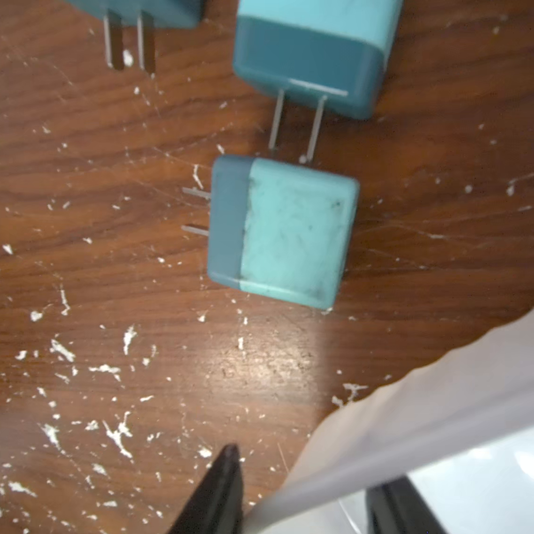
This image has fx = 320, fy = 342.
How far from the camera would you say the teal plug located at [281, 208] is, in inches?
About 3.9 inches.
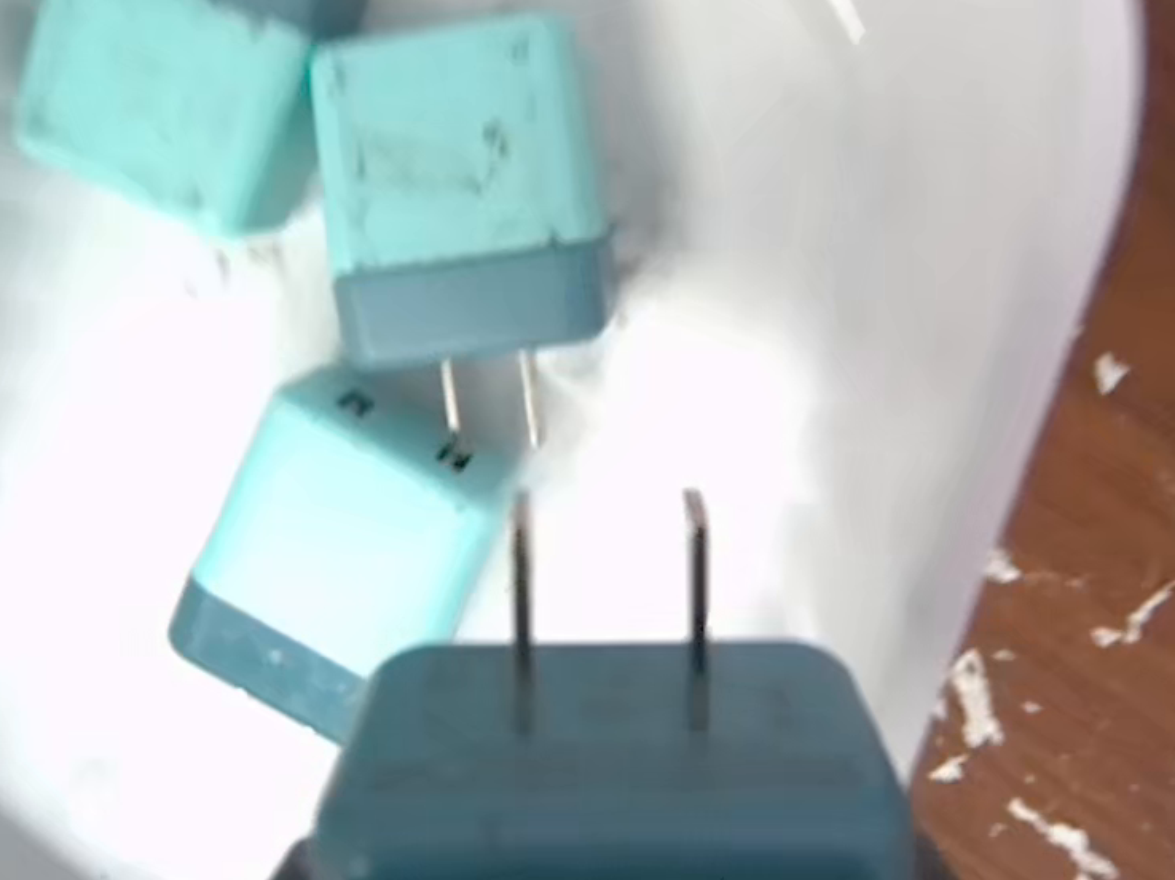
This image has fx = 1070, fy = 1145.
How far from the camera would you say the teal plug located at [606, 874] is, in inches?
About 2.8 inches.
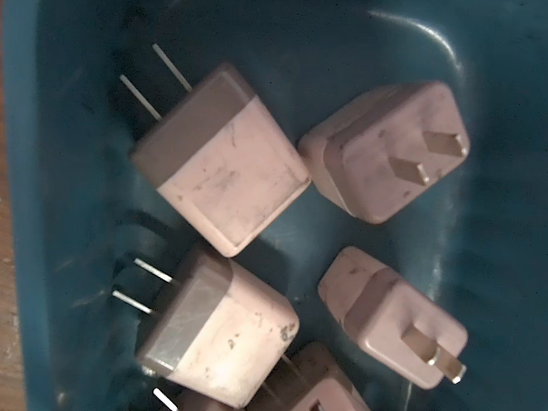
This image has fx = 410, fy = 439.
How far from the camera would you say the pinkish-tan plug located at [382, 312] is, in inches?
About 5.2 inches.
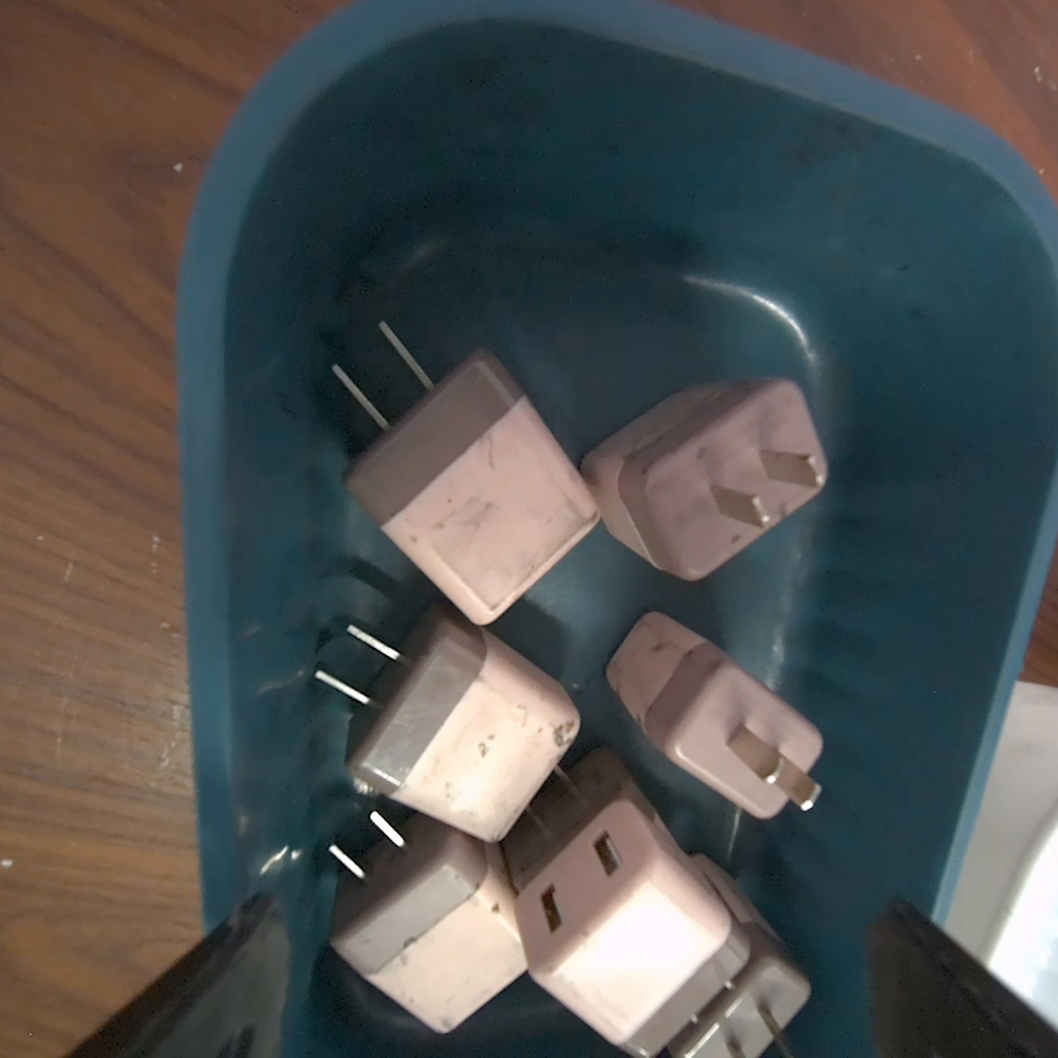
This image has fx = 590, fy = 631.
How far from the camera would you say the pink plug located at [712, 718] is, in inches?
About 5.3 inches.
